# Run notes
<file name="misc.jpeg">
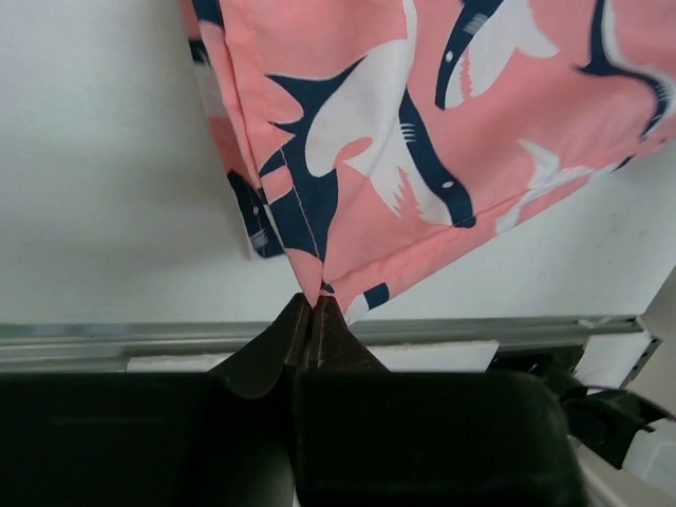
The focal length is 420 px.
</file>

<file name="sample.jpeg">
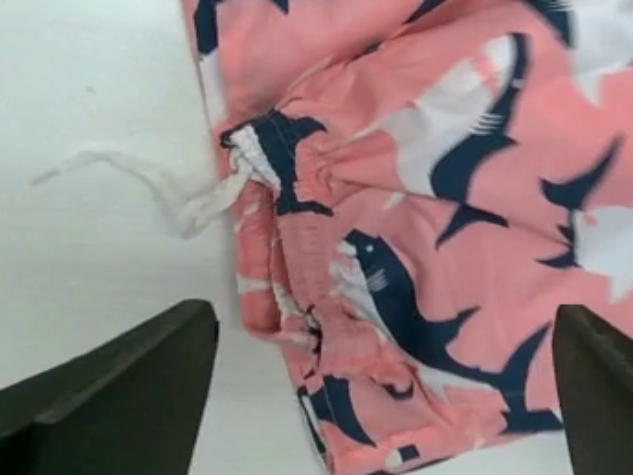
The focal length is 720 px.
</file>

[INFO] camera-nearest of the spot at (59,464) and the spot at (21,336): the spot at (59,464)
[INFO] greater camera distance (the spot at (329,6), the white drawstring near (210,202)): the white drawstring near (210,202)
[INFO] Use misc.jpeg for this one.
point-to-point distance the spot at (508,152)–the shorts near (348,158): 13.7 cm
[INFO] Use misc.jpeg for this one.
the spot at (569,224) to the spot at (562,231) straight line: 1.2 cm
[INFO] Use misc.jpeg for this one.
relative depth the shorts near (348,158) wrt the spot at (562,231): -20.1 cm
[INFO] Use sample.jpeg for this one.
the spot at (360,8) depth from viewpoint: 32.3 cm
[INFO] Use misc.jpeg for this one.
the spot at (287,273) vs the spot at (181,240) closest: the spot at (181,240)
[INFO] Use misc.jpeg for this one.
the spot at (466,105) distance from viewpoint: 29.8 cm
